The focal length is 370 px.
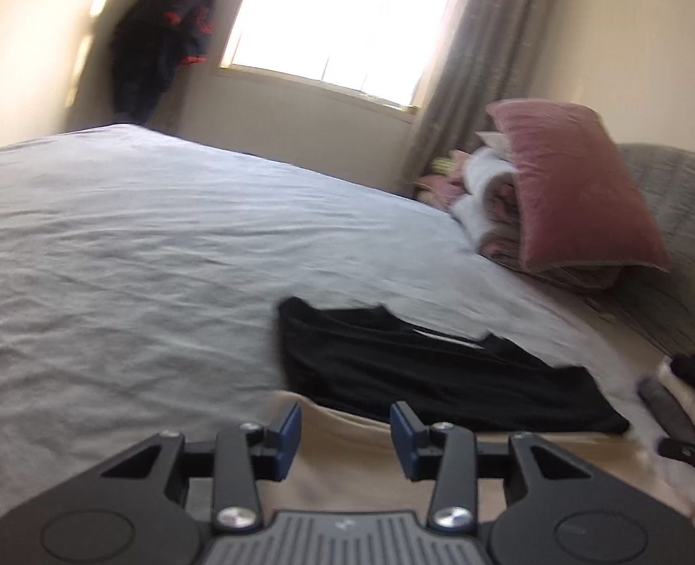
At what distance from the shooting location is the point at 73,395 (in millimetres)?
172

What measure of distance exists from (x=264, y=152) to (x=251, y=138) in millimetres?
138

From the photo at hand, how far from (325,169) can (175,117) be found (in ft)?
3.79

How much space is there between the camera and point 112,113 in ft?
5.89

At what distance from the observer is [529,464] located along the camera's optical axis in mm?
71

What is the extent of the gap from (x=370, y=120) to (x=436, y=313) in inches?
87.18

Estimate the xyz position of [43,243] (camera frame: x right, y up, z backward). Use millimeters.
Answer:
(-350, 58, -318)

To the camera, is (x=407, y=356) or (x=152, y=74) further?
(x=152, y=74)

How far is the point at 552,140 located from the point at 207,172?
3.001ft

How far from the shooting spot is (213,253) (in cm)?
43.0

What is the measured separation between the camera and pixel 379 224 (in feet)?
2.90

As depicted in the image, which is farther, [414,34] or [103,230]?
[414,34]

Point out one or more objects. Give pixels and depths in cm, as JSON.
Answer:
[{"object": "curtain", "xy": [477, 63], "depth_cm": 204.0}, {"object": "bed", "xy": [116, 252], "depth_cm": 35.5}]

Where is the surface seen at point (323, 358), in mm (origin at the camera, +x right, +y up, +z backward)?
(-19, -58, -279)

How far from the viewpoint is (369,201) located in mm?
1158

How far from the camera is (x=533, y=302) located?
69.5 centimetres

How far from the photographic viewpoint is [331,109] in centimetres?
233.8

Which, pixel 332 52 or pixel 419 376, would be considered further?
pixel 332 52
